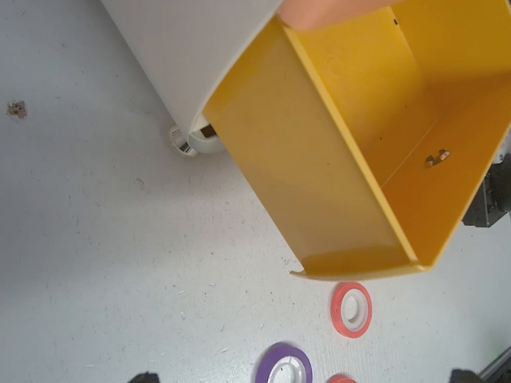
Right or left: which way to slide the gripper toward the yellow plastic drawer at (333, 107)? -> right
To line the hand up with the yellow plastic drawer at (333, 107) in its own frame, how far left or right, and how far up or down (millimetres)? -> 15 to the right / 71 up
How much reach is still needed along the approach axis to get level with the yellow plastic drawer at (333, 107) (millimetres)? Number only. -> 37
